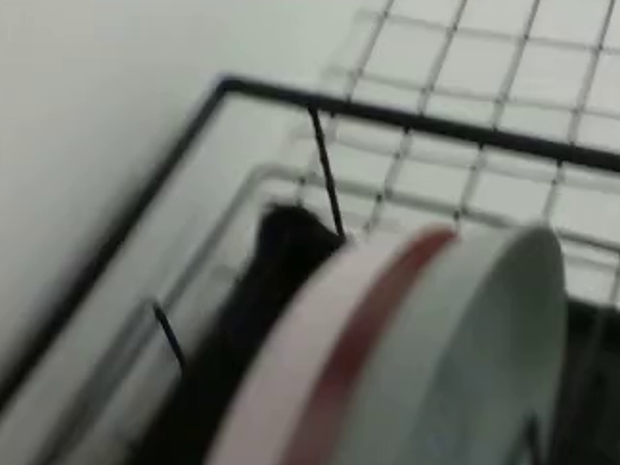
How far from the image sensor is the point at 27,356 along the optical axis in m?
0.424

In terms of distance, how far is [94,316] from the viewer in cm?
46.9

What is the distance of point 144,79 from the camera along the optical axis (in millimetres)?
461

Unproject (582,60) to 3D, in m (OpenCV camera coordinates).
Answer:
(0.151, -0.096, 0.642)

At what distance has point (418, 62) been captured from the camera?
65.8cm

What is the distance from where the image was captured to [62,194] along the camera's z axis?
427mm

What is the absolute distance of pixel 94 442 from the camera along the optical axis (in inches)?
19.29

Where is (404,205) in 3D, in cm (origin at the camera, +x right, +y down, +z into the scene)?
(4.9, -1.4, 59.8)

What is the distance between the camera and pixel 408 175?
61.7cm

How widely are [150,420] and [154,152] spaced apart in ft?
0.416

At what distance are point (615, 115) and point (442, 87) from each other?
95 millimetres

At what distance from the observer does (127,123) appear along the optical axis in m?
0.456

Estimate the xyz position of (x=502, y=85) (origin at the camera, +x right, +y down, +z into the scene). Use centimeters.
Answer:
(10.6, -8.1, 63.8)

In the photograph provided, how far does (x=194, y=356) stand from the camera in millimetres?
549
